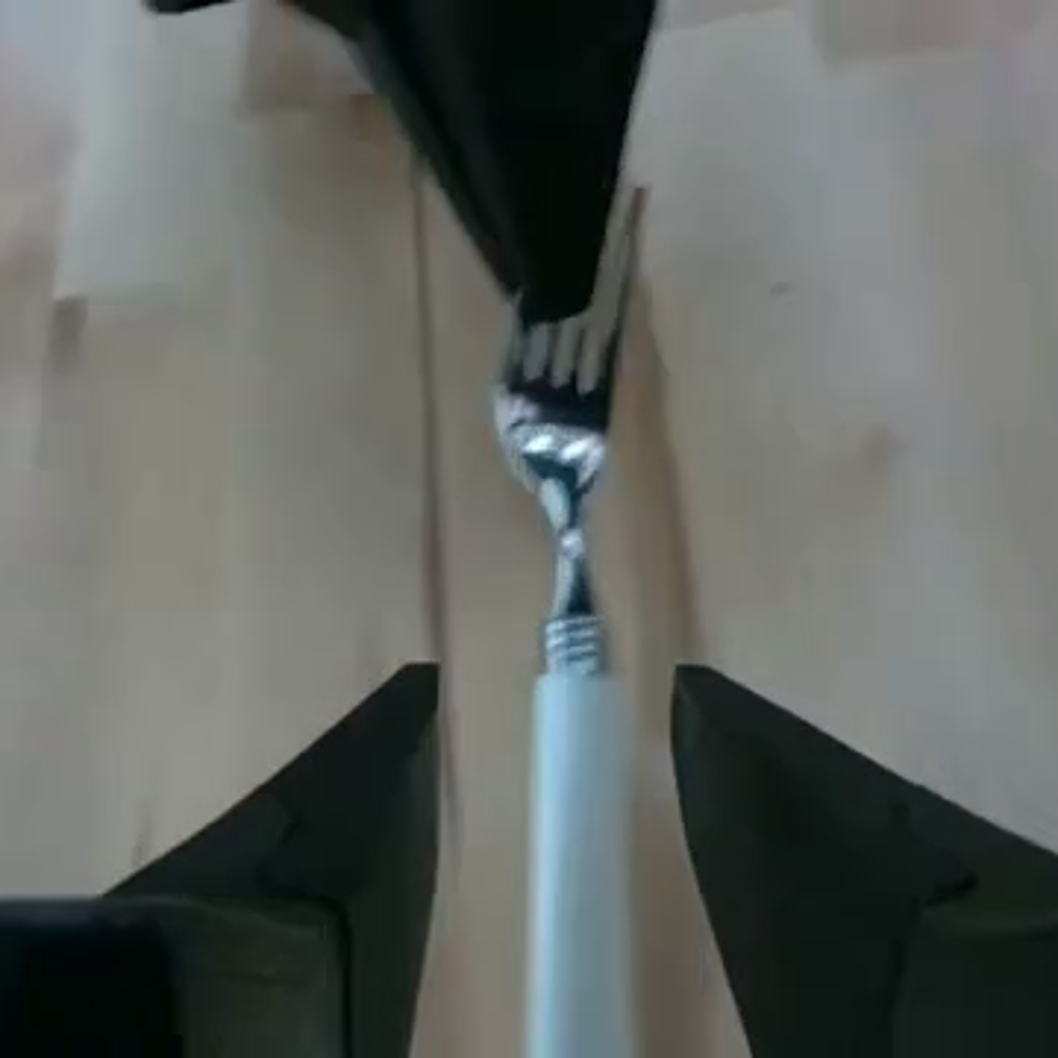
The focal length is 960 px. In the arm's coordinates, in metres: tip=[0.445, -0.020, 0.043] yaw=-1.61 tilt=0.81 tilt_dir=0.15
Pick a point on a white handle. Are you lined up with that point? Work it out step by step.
White handle: pixel (577, 789)
Spot straight below the gripper: (592, 772)
Error right in the picture ≈ -0.002 m
Error up in the picture ≈ -0.002 m
Picture right, in the arm's axes = (cos(yaw), sin(yaw)) = (cos(-1.61), sin(-1.61)) = (-0.039, -0.999)
Picture up, in the arm's axes = (-sin(yaw), cos(yaw)) = (0.999, -0.039)
Move = error right × picture right + error up × picture up = -0.002 × (-0.039, -0.999) + (-0.002) × (0.999, -0.039) = (-0.002, 0.002) m
New position = tip + move = (0.445, -0.020) + (-0.002, 0.002) = (0.443, -0.018) m
Distance to move = √((-0.002)² + 0.002²) = 0.003 m
Lined up (within 0.02 m)? 0.003 < 0.02, so yes
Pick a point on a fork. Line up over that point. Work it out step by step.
Fork: pixel (553, 398)
Spot straight below the gripper: (592, 772)
Error right in the picture ≈ -0.003 m
Error up in the picture ≈ 0.065 m
Picture right, in the arm's axes = (cos(yaw), sin(yaw)) = (cos(-1.61), sin(-1.61)) = (-0.039, -0.999)
Picture up, in the arm's axes = (-sin(yaw), cos(yaw)) = (0.999, -0.039)
Move = error right × picture right + error up × picture up = -0.003 × (-0.039, -0.999) + 0.065 × (0.999, -0.039) = (0.065, 0.000) m
New position = tip + move = (0.445, -0.020) + (0.065, 0.000) = (0.510, -0.020) m
Distance to move = √(0.065² + 0.000²) = 0.065 m
Lined up before moving (within 0.02 m)? 0.065 ≥ 0.02, so no
